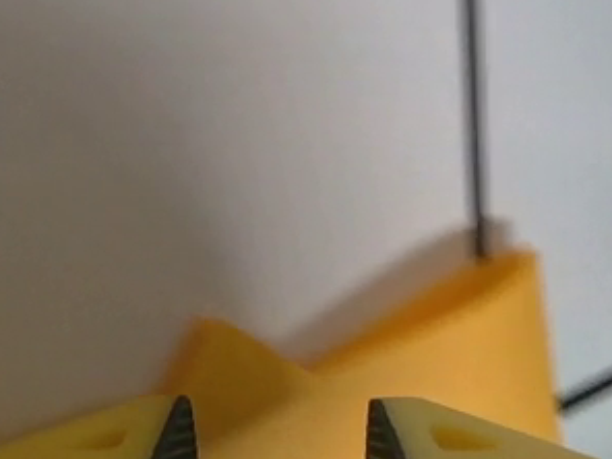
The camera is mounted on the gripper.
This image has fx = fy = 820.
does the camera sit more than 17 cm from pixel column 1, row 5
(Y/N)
N.

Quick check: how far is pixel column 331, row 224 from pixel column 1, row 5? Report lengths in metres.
0.052 m.

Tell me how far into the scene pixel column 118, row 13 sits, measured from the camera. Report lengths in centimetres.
8.8 cm.

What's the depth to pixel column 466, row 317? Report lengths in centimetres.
12.8 cm.

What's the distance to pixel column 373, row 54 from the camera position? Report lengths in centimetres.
11.4 cm.

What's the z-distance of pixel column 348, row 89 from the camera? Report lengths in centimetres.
11.1 cm.

